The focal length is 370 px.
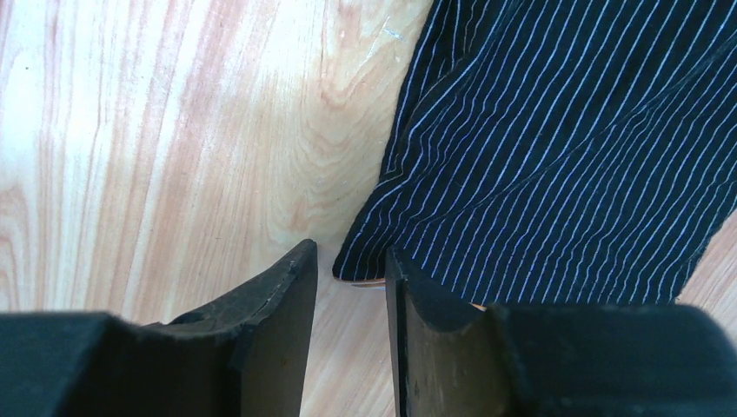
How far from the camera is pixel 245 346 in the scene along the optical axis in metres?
0.06

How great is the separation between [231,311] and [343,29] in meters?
0.09

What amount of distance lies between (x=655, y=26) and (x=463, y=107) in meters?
0.07

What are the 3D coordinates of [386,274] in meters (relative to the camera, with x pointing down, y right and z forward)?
(0.025, 0.008, 0.136)

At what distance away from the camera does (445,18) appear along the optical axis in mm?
123

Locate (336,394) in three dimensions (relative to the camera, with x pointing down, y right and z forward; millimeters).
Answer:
(95, -14, 186)

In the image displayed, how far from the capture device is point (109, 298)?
14.8 centimetres

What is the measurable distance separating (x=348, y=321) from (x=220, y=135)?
0.317ft

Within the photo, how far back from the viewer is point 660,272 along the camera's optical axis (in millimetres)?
164

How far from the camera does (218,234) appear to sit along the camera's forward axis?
143 mm

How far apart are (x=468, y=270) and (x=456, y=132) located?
60mm

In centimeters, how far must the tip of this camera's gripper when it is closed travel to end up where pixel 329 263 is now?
1.2

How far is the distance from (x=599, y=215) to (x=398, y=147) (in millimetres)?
90

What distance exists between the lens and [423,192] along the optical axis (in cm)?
14.4

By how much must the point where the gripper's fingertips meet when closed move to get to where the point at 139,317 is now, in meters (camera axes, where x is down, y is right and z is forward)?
(0.028, -0.087, 0.004)

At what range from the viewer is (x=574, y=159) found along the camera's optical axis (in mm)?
145

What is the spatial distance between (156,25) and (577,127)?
148mm

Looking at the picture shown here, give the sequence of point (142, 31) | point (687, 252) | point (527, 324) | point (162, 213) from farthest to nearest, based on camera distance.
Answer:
1. point (687, 252)
2. point (162, 213)
3. point (142, 31)
4. point (527, 324)

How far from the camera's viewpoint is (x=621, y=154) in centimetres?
14.6

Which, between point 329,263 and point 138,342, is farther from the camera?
point 329,263

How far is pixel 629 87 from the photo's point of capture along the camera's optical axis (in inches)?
5.26

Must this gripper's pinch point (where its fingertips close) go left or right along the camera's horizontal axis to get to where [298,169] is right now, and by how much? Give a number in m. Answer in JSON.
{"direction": "left", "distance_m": 0.019}

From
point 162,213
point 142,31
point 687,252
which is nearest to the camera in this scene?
point 142,31

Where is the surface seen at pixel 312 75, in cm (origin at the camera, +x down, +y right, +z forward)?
(-4.4, -1.8, 12.6)

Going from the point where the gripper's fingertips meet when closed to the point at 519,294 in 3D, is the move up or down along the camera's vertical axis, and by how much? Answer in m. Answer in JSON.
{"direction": "down", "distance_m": 0.022}

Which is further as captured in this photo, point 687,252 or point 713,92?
point 687,252
